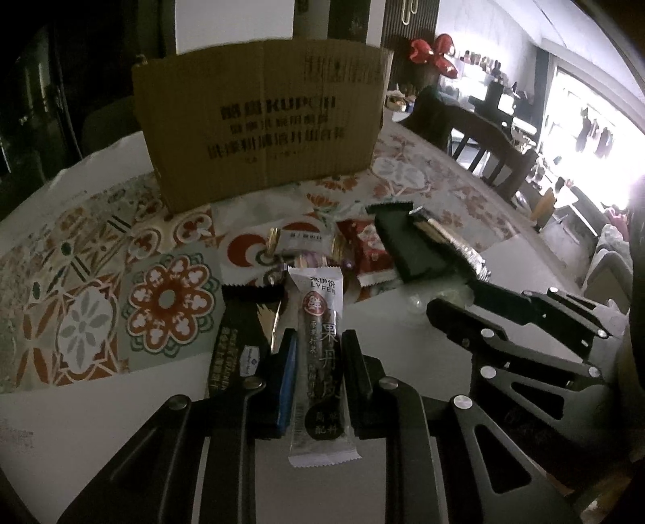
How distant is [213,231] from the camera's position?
7.79 inches

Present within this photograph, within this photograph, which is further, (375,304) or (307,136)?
(307,136)

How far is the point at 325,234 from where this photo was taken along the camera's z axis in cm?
18.9

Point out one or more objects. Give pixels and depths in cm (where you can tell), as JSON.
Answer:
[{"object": "dark snack packet", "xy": [238, 343], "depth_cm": 13.1}, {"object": "white stick snack", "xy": [322, 355], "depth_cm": 10.3}, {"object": "bench", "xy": [100, 423]}]

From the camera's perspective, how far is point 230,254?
0.182m

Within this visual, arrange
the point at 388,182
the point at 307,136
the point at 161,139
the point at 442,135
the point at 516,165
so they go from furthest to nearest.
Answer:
the point at 442,135 → the point at 516,165 → the point at 388,182 → the point at 307,136 → the point at 161,139

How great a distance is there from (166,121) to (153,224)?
0.345ft

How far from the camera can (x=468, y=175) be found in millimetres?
311

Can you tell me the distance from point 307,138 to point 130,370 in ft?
0.787

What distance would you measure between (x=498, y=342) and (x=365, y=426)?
0.074m

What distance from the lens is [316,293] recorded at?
0.124 meters

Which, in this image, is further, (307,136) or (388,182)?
(388,182)

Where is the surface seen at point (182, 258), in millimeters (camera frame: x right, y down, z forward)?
(-110, -13, 178)

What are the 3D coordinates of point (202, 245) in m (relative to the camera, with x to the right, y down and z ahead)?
(-0.097, -0.024, 0.187)

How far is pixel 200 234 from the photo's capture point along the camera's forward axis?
0.195 metres

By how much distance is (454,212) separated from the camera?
242 millimetres

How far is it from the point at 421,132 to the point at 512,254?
494 mm

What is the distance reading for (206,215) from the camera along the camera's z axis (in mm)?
211
